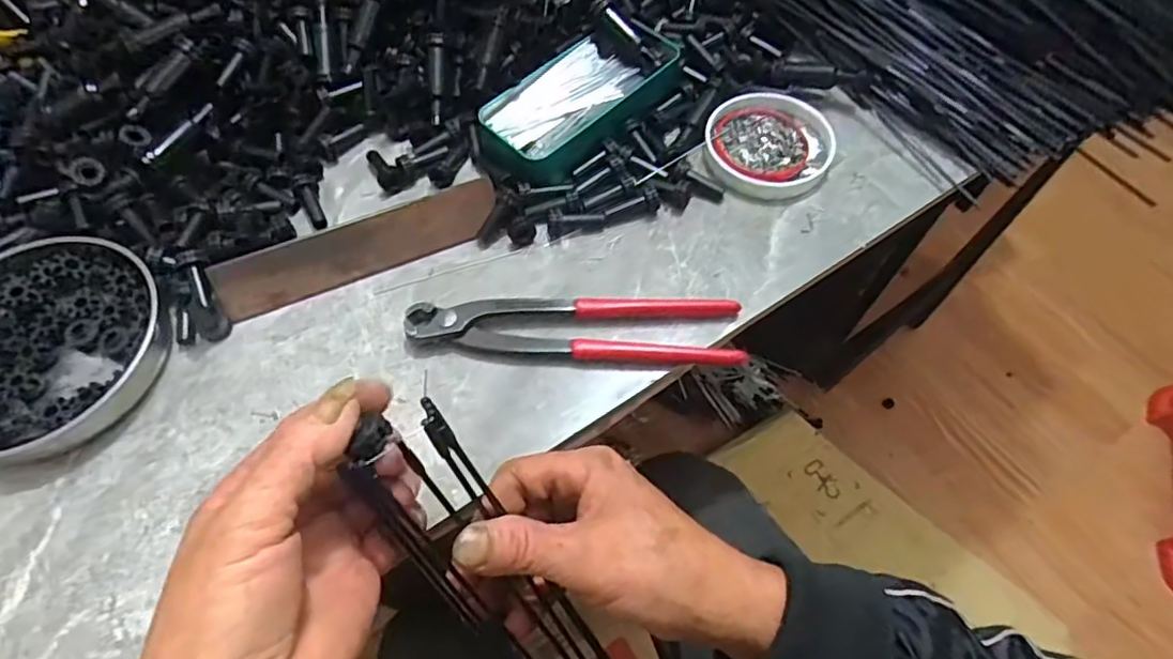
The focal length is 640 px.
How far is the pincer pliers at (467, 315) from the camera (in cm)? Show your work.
Edges: (405, 313), (733, 317)
Real size across the view ≈ 19.9 cm
Size in the image = √((733 − 405)² + (317 − 313)²) = 328 px
Distance = focal length × real size / size in the image = 640 × 19.9 / 328 = 38.8 cm
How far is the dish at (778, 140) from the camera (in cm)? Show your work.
Edges: (703, 146), (837, 146)
Real size across the view ≈ 9.5 cm
Size in the image = 837 − 703 = 134 px
Distance = focal length × real size / size in the image = 640 × 9.5 / 134 = 45.4 cm
